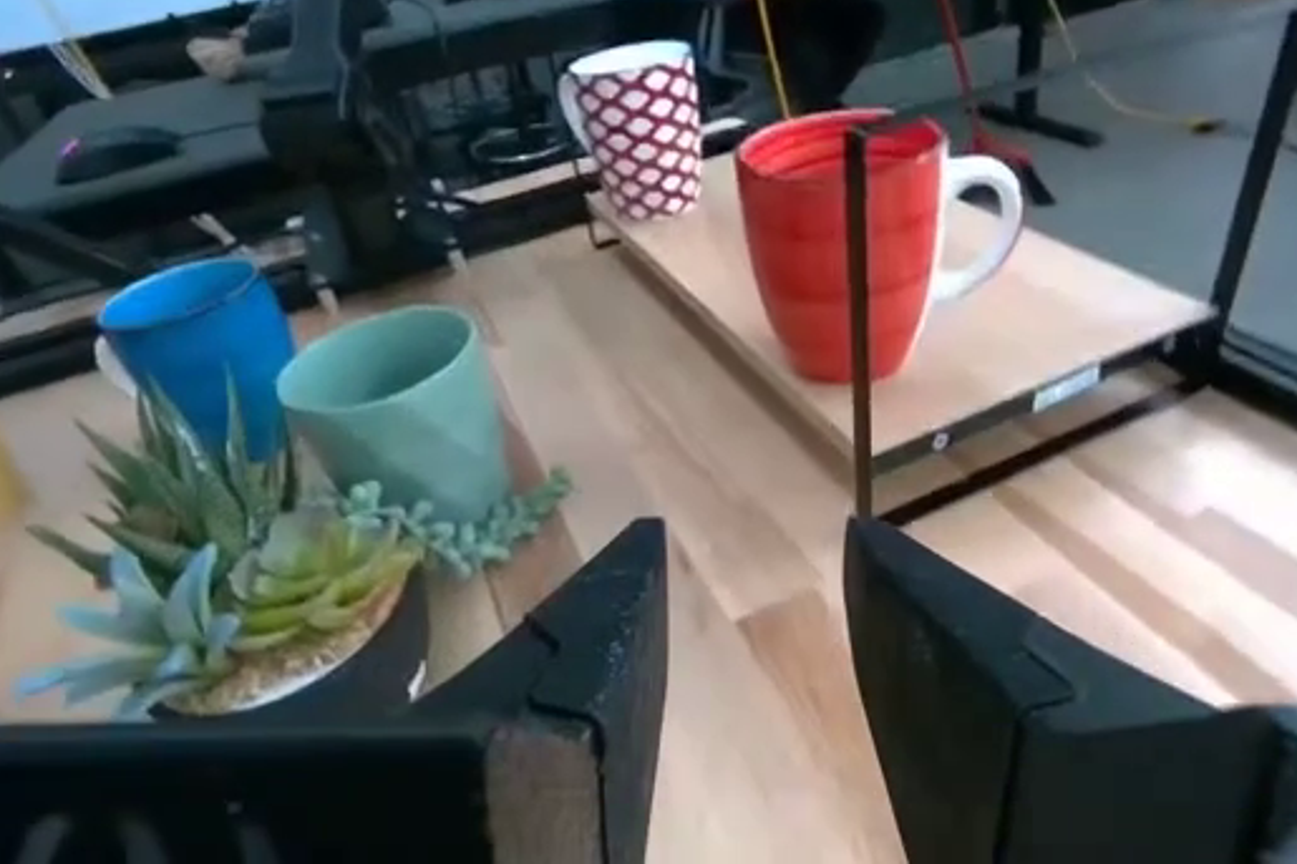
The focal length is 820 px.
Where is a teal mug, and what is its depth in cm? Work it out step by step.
Position in the image: (421, 444)
Endpoints: (314, 452), (494, 397)
Size in pixels = √((494 - 314)² + (452 - 397)²) = 188 px
Actual size ≈ 7.9 cm
Depth = focal length × actual size / size in pixels = 820 × 7.9 / 188 = 34.5 cm
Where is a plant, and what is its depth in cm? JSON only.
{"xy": [197, 497], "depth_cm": 28.3}
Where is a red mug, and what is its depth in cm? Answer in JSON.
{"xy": [802, 248], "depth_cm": 33.0}
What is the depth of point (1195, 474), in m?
0.361
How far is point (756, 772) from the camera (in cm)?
27.8
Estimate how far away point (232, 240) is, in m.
0.848
